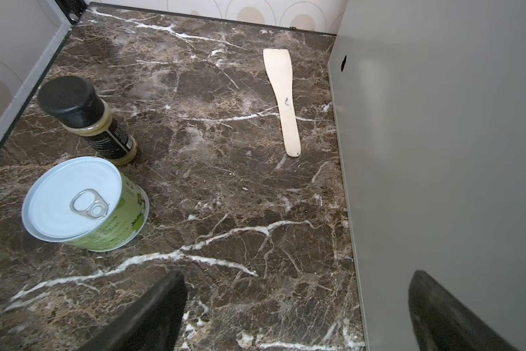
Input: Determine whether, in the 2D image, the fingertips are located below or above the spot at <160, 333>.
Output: Above
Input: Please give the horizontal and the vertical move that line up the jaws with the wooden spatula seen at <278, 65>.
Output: Left: 2.7 centimetres, up: 4.2 centimetres
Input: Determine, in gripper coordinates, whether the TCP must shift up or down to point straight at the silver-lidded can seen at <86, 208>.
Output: Down
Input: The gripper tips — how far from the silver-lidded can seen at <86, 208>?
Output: 22.1 centimetres
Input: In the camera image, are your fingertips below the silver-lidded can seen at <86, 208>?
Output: Yes
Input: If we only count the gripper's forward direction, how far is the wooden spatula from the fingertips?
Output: 37.0 centimetres
